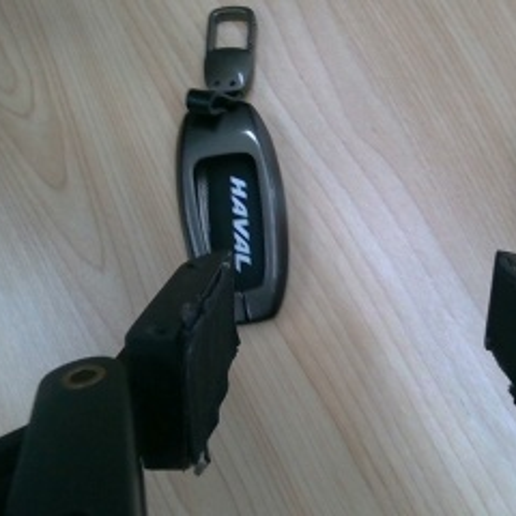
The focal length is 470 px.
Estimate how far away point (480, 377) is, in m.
0.19
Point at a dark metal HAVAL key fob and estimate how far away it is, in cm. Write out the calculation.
Position in the image: (228, 177)
Opposite edges: (178, 171), (276, 161)
Size in pixels = √((276 − 178)² + (171 − 161)²) = 99 px
Actual size ≈ 3.9 cm
Depth = focal length × actual size ÷ size in pixels = 470 × 3.9 ÷ 99 = 18.5 cm
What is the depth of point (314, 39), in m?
0.21
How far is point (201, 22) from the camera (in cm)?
21.0
